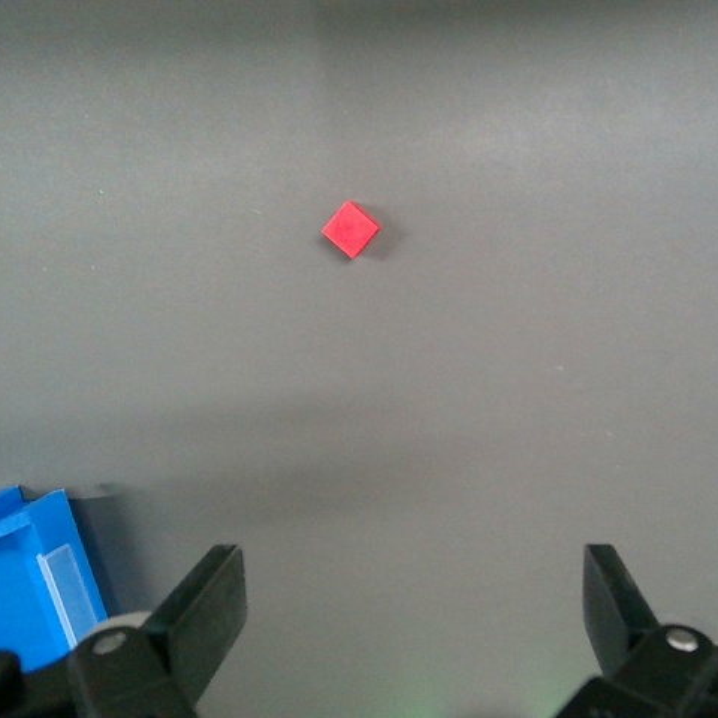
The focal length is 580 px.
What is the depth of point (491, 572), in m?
0.616
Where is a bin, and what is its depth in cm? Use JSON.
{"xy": [20, 578], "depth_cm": 58.3}
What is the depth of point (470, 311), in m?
0.553
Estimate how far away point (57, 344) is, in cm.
55.1
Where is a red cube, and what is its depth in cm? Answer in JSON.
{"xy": [352, 229], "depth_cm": 49.8}
